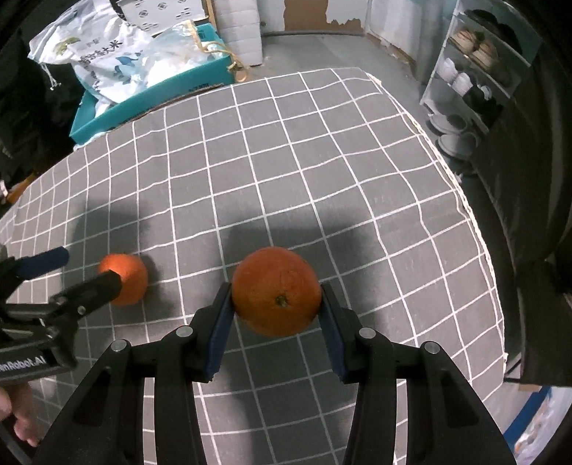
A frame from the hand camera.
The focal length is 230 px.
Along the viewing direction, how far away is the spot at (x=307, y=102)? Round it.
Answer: around 8 inches
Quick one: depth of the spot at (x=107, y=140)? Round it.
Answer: around 8 inches
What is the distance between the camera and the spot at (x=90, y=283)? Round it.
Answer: around 4 inches
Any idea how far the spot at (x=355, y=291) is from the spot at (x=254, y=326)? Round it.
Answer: around 3 inches
